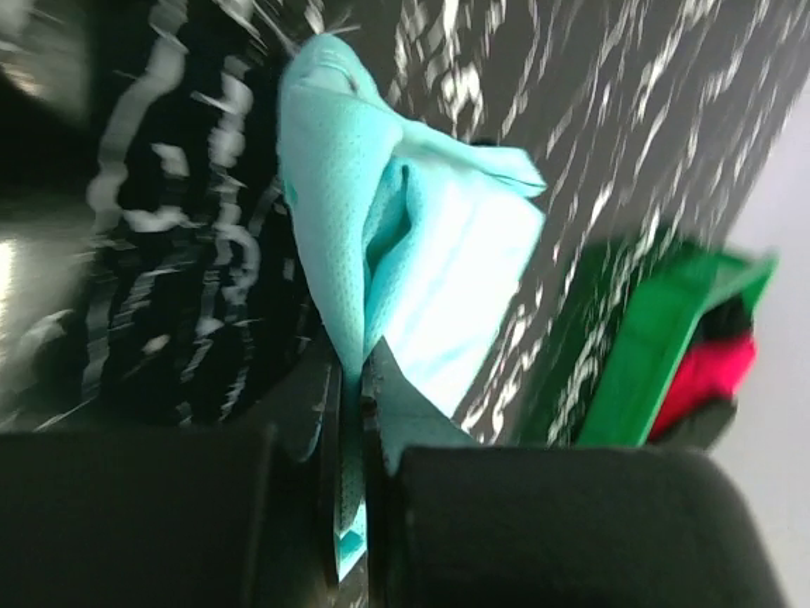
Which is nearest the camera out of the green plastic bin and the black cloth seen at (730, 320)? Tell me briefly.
The green plastic bin is closer.
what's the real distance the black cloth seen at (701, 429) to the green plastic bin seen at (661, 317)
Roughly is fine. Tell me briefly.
Estimated: 185 millimetres.
